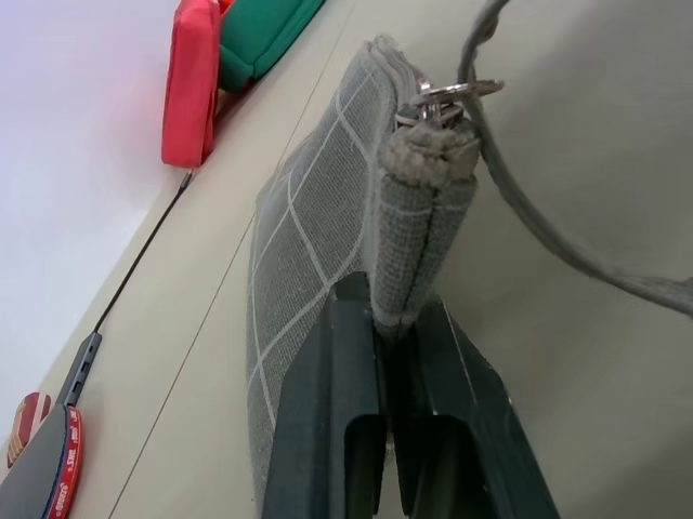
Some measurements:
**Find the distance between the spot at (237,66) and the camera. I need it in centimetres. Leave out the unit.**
54.0

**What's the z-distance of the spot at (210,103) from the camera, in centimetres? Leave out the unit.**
51.3

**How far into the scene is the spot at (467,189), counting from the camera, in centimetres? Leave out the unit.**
5.7

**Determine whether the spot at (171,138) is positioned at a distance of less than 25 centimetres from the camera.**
Nope

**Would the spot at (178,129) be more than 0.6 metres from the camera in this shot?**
Nope

